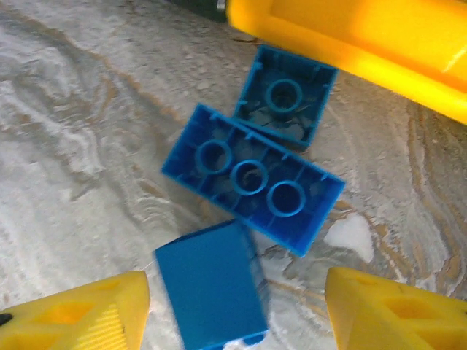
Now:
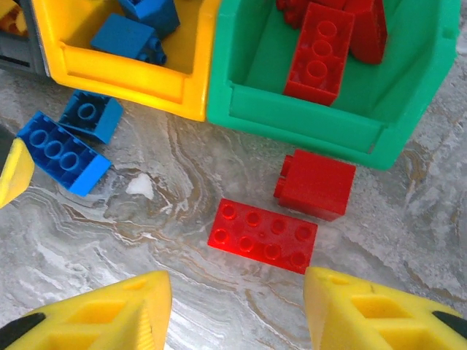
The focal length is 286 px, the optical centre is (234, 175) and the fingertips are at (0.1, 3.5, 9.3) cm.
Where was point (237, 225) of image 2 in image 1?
out of view
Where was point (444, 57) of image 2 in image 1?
out of view
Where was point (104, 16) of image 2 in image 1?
out of view
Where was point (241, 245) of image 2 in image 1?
out of view
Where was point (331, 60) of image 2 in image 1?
out of view
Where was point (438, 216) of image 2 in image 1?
out of view
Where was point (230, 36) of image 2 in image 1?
out of view
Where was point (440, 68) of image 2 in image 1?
out of view
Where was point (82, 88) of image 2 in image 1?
[274, 42]
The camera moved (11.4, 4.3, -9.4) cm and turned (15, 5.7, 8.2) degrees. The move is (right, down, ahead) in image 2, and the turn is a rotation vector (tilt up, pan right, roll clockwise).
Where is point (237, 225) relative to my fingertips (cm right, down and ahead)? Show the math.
Same point in image 1: out of view, so can't triangulate
Depth by eye ≈ 17.8 cm
Right of the camera = (x - centre x) * depth / focal length = (237 - 234) * 17.8 / 286 = 0.2 cm
Down from the camera = (y - centre y) * depth / focal length = (225 - 175) * 17.8 / 286 = 3.1 cm
From the fingertips = (right, down, depth) - fingertips = (0.2, 3.1, 17.8) - (0.1, 3.5, 9.3) = (0.1, -0.4, 8.5) cm
Between the fingers? no
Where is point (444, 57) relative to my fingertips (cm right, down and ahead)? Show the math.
Same point in image 1: out of view, so can't triangulate
Depth by eye ≈ 13.8 cm
Right of the camera = (x - centre x) * depth / focal length = (444 - 234) * 13.8 / 286 = 10.1 cm
Down from the camera = (y - centre y) * depth / focal length = (57 - 175) * 13.8 / 286 = -5.7 cm
From the fingertips = (right, down, depth) - fingertips = (10.1, -5.7, 13.8) - (0.1, 3.5, 9.3) = (10.0, -9.2, 4.5) cm
Between the fingers? no
